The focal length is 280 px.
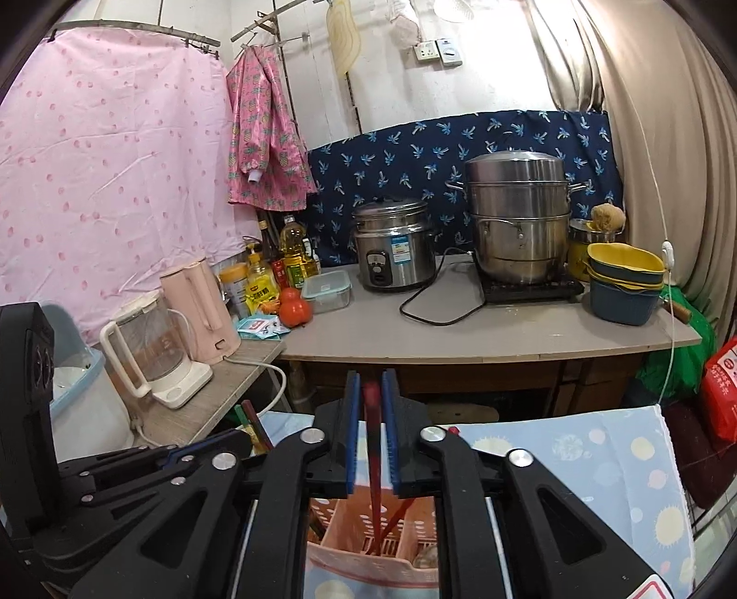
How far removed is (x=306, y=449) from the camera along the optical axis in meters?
0.071

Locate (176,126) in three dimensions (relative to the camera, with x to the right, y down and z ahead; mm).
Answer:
(-665, -628, 654)

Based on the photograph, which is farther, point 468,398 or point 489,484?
point 468,398

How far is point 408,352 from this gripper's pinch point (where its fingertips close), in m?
0.454

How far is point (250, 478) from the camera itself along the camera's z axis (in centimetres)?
6.4

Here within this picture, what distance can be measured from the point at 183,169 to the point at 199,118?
237mm

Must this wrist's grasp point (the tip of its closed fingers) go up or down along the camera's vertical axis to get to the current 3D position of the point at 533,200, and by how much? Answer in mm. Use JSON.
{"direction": "up", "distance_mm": 282}

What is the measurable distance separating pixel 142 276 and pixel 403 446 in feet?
2.821

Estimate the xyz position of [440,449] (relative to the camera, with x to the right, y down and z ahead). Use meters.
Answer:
(0.019, 0.038, 0.070)

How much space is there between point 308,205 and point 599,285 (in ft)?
3.497

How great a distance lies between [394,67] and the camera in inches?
32.78

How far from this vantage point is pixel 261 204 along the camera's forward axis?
98.7cm

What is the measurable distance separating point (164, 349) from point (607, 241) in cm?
116.7

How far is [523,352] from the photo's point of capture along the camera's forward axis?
494 millimetres

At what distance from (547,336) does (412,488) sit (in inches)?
22.70

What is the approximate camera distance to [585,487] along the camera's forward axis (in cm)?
23.6

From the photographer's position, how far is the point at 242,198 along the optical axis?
2.922 ft

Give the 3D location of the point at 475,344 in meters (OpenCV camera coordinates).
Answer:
(0.212, 0.071, 0.549)

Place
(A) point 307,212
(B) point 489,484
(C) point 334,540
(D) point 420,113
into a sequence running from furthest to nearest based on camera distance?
(A) point 307,212, (D) point 420,113, (C) point 334,540, (B) point 489,484

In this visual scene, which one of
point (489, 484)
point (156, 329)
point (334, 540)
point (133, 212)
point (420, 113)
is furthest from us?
point (420, 113)

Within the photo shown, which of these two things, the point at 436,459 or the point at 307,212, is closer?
the point at 436,459

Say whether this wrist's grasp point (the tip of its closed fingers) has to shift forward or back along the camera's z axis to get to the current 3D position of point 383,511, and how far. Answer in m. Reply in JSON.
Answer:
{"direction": "forward", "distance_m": 0.093}

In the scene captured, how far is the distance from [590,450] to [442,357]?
1.082ft

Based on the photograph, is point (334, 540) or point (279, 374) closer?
point (334, 540)

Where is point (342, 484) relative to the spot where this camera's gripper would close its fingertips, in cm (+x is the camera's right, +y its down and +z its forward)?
(-0.8, 0.9, -6.6)

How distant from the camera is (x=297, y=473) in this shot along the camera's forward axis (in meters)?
0.062

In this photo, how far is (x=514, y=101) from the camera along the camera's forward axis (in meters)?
0.775
